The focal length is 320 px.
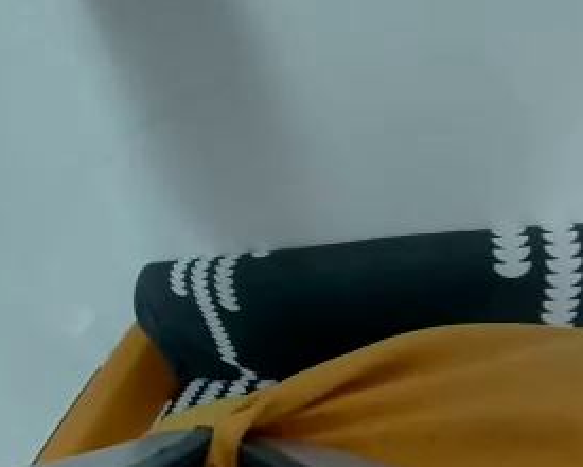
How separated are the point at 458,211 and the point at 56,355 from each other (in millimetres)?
1290

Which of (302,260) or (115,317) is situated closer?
(302,260)

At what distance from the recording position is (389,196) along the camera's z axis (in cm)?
45.6

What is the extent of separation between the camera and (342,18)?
336mm

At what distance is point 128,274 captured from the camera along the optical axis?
783mm

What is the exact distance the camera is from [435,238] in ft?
1.495

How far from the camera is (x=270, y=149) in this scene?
0.465 m

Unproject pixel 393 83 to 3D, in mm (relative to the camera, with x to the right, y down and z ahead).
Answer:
(121, -173, 366)

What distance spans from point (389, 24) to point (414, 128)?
0.122m

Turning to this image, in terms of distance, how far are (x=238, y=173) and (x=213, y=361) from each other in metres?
0.472

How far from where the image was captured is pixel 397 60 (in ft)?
1.144

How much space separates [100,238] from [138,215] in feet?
0.653

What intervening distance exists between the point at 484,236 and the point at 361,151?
0.200 metres

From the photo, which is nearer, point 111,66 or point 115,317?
point 111,66

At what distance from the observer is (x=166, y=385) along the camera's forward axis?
76.4 centimetres

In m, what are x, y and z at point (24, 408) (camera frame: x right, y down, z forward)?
(-0.926, 0.617, 0.778)

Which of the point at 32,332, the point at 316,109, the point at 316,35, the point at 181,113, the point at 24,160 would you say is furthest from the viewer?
the point at 32,332

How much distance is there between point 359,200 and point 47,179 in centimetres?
74.0

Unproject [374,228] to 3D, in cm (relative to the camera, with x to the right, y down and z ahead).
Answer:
(12.5, -0.9, 49.4)

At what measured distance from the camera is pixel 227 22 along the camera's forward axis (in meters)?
0.366

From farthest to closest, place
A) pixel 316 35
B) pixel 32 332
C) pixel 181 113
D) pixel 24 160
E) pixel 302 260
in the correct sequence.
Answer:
pixel 32 332
pixel 24 160
pixel 302 260
pixel 181 113
pixel 316 35

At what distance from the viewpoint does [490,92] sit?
336 millimetres
